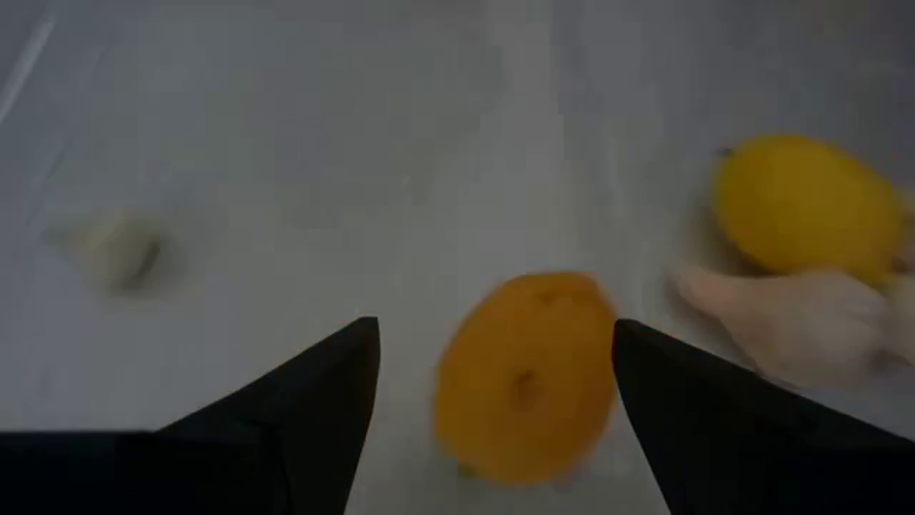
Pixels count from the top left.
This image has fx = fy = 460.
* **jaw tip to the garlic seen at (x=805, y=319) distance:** 4.5 inches
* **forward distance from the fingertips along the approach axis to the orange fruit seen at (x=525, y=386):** 0.7 inches
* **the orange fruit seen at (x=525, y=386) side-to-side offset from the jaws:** 0.3 inches to the right
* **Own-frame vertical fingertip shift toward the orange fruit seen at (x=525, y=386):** down
